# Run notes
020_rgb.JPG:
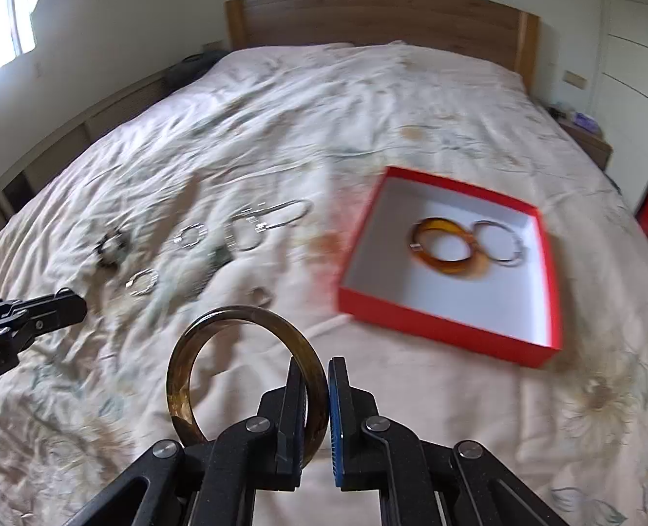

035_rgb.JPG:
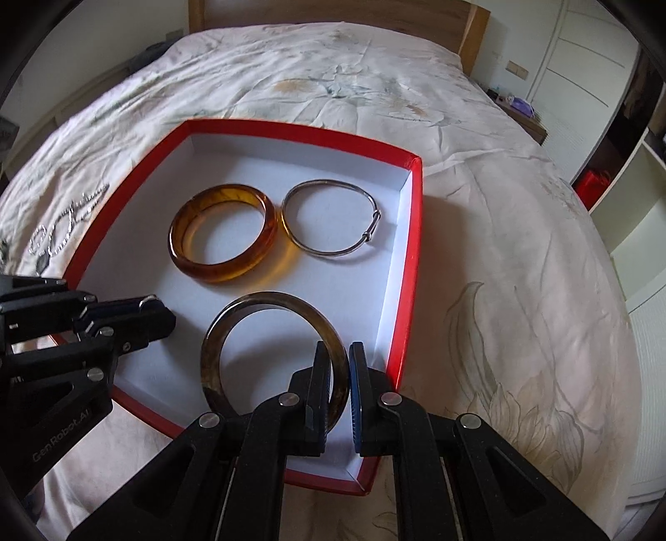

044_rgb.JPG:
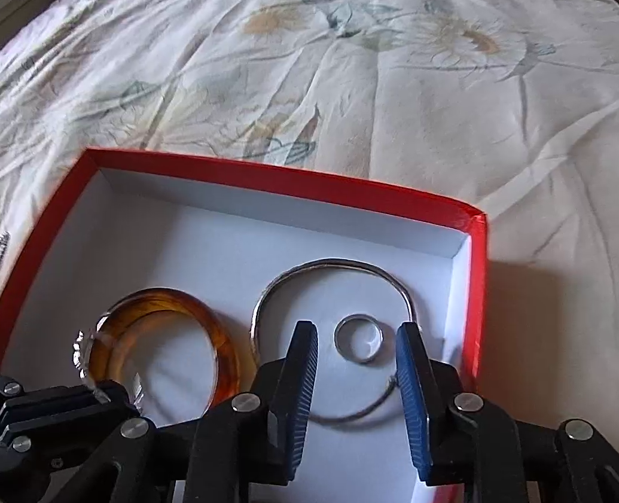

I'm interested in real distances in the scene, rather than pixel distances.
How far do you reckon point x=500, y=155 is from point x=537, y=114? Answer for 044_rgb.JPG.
Best guess: 56 mm.
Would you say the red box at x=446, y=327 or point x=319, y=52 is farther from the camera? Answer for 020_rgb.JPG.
Point x=319, y=52 lies farther out.
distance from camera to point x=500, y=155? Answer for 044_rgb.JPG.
The camera is 176 mm from point x=500, y=155.
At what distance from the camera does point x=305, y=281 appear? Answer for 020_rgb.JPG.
About 300 mm.
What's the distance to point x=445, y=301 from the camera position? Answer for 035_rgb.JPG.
Depth: 147 mm.
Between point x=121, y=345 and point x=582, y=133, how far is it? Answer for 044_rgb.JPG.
About 287 mm, straight-line.
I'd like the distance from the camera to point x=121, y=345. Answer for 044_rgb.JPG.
It's about 154 mm away.
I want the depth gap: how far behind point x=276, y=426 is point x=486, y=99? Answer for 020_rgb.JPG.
By about 749 mm.
